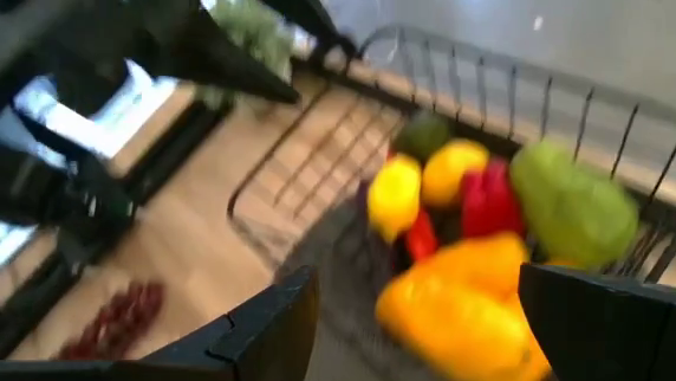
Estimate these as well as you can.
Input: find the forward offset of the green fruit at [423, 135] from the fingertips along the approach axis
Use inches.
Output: 10.6
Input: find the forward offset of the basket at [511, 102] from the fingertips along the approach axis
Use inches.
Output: 13.2
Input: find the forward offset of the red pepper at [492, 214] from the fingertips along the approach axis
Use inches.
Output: 7.3
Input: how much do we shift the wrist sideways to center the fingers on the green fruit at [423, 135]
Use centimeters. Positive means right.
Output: 2.5
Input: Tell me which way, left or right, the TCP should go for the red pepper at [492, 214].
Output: right
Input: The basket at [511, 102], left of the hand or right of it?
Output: right
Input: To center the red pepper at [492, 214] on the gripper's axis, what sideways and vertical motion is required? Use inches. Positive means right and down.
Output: 2.9, 2.0
